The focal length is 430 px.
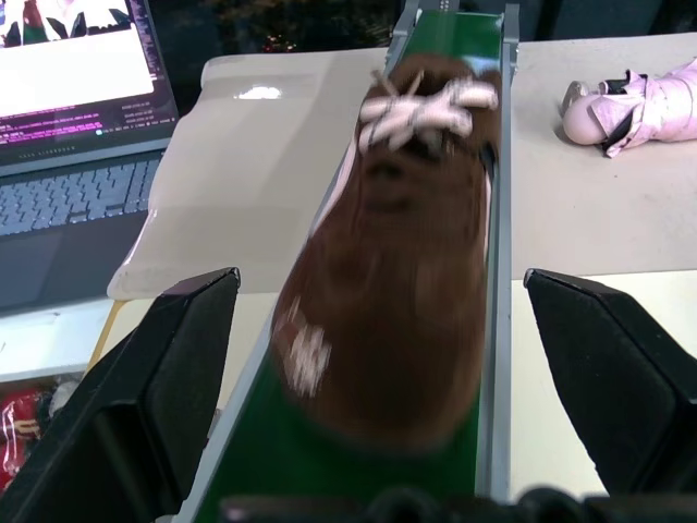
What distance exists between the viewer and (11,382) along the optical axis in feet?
1.04

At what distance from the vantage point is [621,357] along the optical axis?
71 mm

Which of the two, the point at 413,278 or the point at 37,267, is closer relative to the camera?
the point at 413,278

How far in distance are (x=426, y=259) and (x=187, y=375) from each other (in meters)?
0.07

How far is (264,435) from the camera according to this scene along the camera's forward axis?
12.2 centimetres

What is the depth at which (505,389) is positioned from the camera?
136 mm

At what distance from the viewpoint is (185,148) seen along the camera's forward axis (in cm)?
36.3

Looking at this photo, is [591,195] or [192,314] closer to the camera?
[192,314]

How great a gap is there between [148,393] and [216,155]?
0.32m

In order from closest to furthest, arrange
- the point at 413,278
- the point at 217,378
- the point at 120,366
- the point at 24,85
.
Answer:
1. the point at 120,366
2. the point at 217,378
3. the point at 413,278
4. the point at 24,85

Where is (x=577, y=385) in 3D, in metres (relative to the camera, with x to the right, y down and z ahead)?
(0.045, 0.025, 0.084)

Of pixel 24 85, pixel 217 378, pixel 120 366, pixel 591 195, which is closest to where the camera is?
pixel 120 366

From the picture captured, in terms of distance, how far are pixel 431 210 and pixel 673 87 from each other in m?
0.30

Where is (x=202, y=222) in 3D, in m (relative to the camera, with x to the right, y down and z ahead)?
(-0.103, -0.027, 0.300)

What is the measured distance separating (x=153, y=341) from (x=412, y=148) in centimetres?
10.7

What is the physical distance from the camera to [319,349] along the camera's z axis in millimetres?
116

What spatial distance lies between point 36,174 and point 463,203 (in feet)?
1.68

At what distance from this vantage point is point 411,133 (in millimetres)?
147

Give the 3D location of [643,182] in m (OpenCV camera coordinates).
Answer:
(0.218, -0.058, 0.313)

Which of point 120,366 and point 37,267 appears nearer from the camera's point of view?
point 120,366

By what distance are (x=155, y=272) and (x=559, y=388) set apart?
0.25 m

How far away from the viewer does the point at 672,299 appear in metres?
0.24

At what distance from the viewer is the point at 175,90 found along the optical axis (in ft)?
1.55
